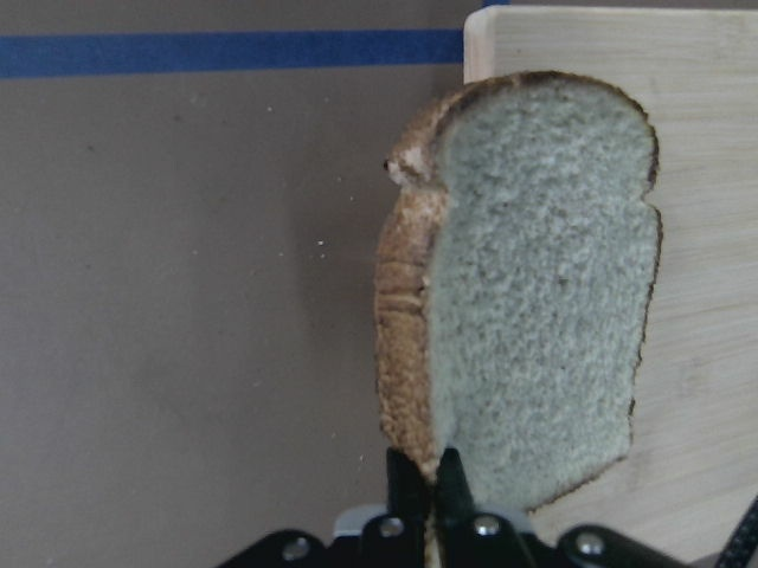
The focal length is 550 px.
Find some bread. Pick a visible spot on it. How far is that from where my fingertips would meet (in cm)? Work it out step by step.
Where the fingertips would meet: at (421, 482), depth ≈ 16.0 cm
Bread: at (519, 241), depth ≈ 14.6 cm
Forward = object depth - fingertip depth = 14.6 - 16.0 = -1.4 cm
Right of the fingertips ≈ 2.5 cm
Down from the fingertips ≈ -6.9 cm
Straight-line distance = √(forward² + right² + down²) = √((-1.4)² + 2.5² + (-6.9)²) = 7.5 cm
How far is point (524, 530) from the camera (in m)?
0.133
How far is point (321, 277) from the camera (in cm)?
17.9
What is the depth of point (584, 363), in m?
0.170
